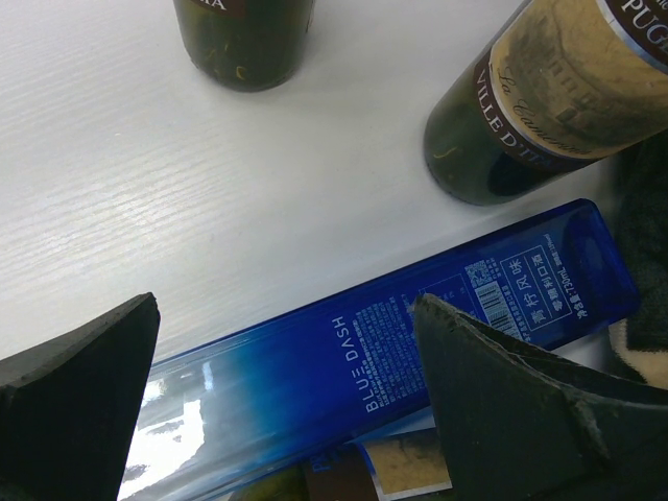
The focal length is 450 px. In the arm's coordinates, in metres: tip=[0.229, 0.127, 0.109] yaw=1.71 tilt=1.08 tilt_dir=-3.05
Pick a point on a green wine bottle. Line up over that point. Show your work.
Green wine bottle: at (243, 36)
Where the gripper would land: (273, 311)
Offset right in the image ≈ -0.016 m
Offset up in the image ≈ 0.130 m
Image right, in the arm's axes = (cos(yaw), sin(yaw)) = (cos(1.71), sin(1.71)) = (-0.139, 0.990)
Image up, in the arm's axes = (-sin(yaw), cos(yaw)) = (-0.990, -0.139)
Move = offset right * image right + offset up * image up = -0.016 * (-0.139, 0.990) + 0.130 * (-0.990, -0.139) = (-0.126, -0.034) m
Goal = tip + move = (0.229, 0.127) + (-0.126, -0.034) = (0.103, 0.093) m
Length of the move = sqrt((-0.126)^2 + (-0.034)^2) = 0.131 m
Already lined up (within 0.02 m)? 0.131 >= 0.02, so no
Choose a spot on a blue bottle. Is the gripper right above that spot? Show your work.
Blue bottle: at (311, 378)
Where the gripper would land: (273, 311)
Offset right in the image ≈ 0.016 m
Offset up in the image ≈ -0.029 m
Image right, in the arm's axes = (cos(yaw), sin(yaw)) = (cos(1.71), sin(1.71)) = (-0.139, 0.990)
Image up, in the arm's axes = (-sin(yaw), cos(yaw)) = (-0.990, -0.139)
Move = offset right * image right + offset up * image up = 0.016 * (-0.139, 0.990) + (-0.029) * (-0.990, -0.139) = (0.026, 0.020) m
Goal = tip + move = (0.229, 0.127) + (0.026, 0.020) = (0.255, 0.147) m
Length of the move = sqrt(0.026^2 + 0.020^2) = 0.033 m
Lined up (within 0.02 m)? 0.033 >= 0.02, so no
